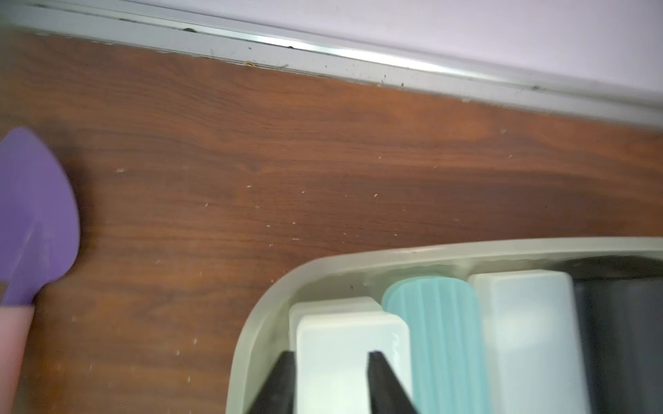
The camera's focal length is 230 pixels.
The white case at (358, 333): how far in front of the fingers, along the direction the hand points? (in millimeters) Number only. 37
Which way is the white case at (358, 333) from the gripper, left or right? right
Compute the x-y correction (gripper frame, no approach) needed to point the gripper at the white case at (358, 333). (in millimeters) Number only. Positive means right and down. (17, 37)
